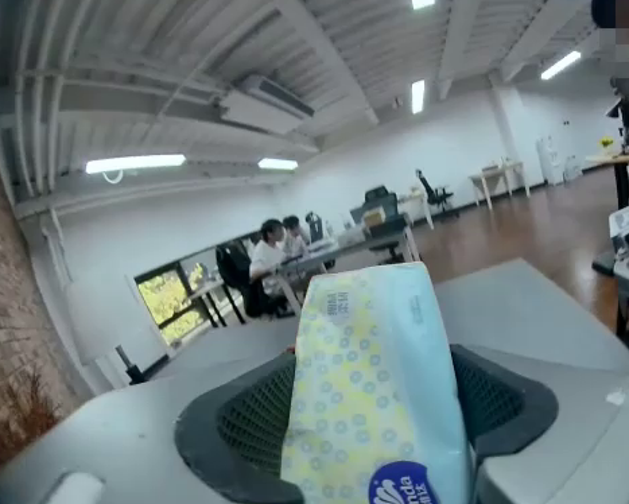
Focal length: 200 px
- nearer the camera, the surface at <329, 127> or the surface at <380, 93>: the surface at <380, 93>
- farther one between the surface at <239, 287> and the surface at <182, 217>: the surface at <182, 217>
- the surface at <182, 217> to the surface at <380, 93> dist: 4.43 metres
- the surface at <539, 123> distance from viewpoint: 2.10 metres
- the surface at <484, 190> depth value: 3.17 metres
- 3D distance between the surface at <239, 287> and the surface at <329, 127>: 3.83 metres
